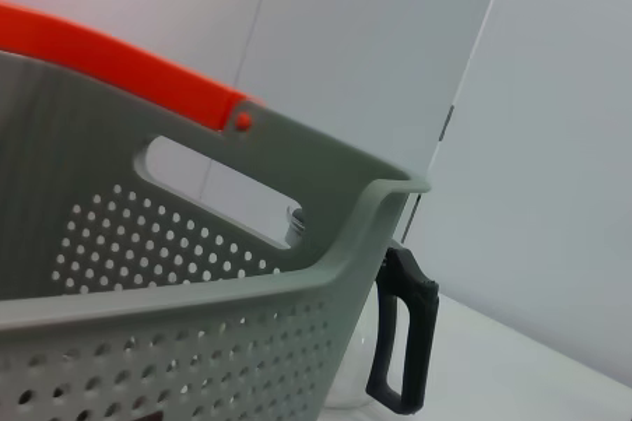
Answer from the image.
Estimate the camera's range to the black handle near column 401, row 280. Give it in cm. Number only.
55.5
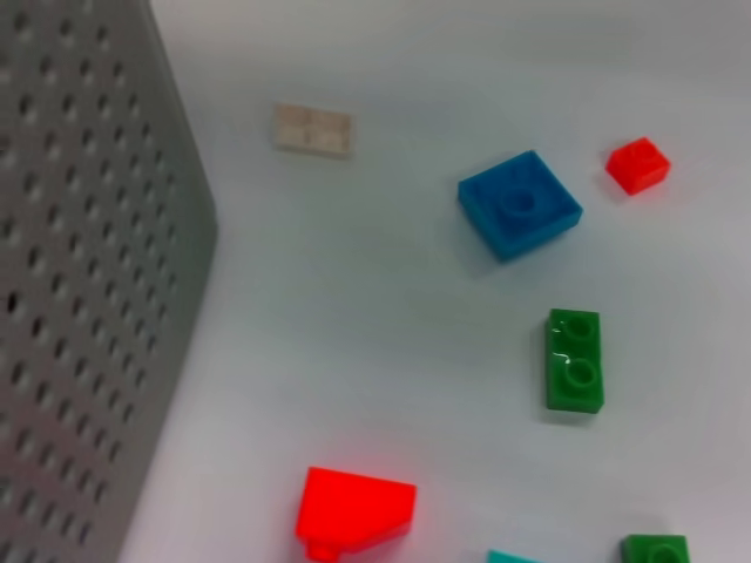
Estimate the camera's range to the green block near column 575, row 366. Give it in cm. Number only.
22.3
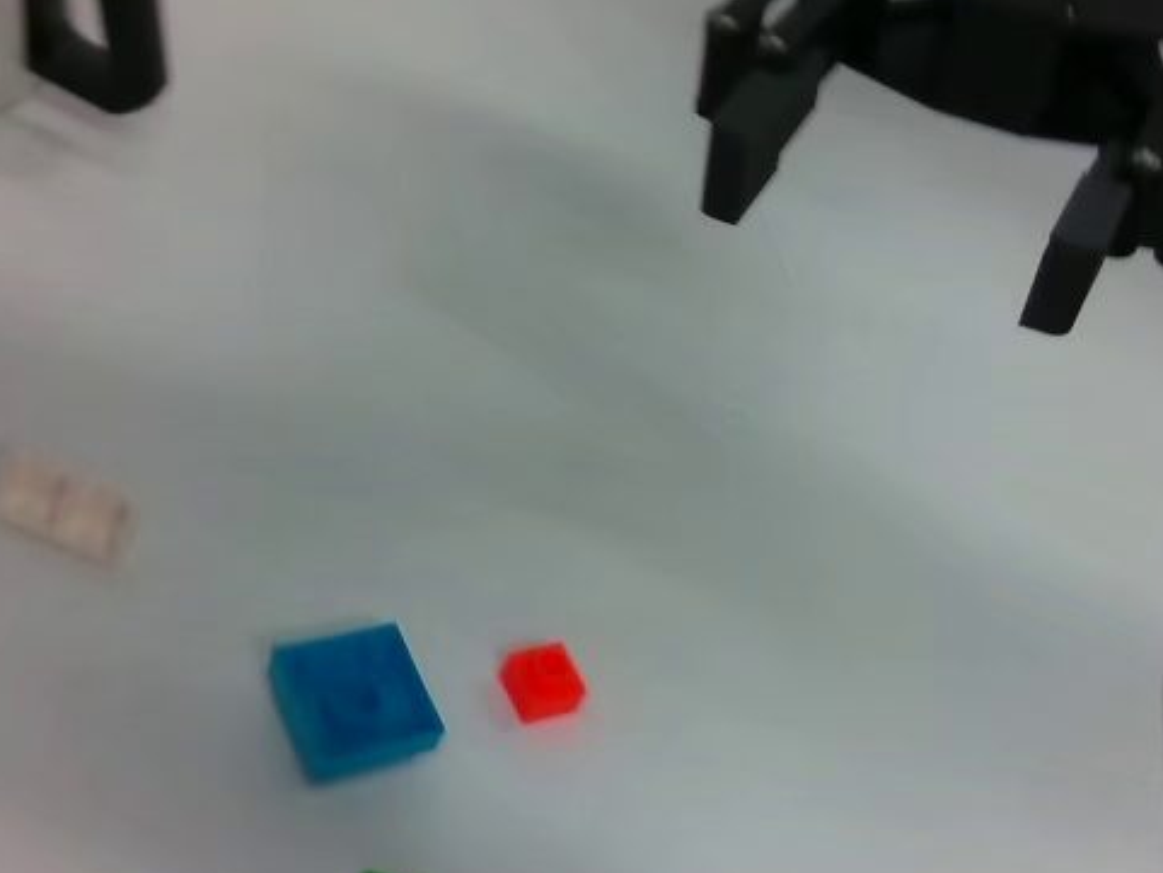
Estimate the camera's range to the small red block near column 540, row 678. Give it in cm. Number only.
36.0
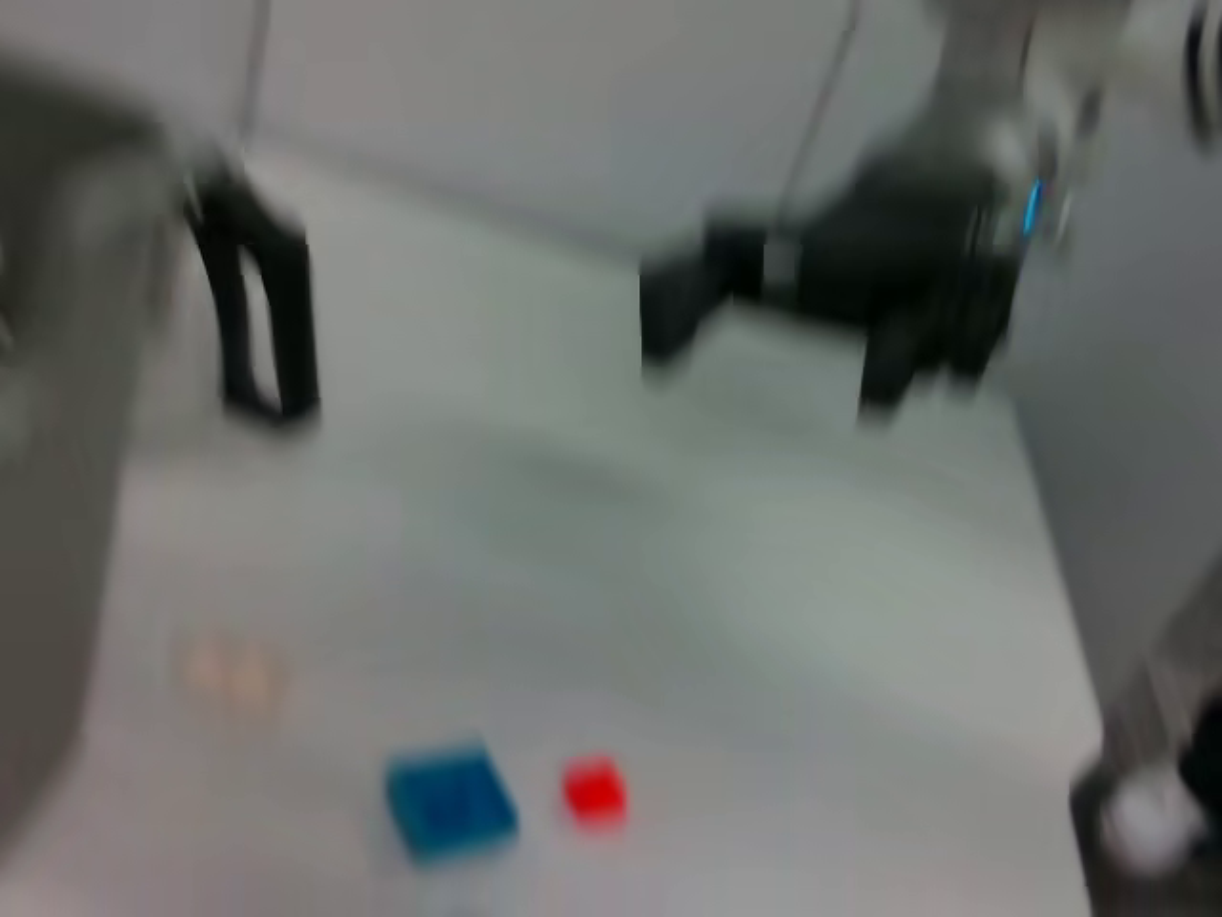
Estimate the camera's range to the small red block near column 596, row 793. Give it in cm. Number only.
37.2
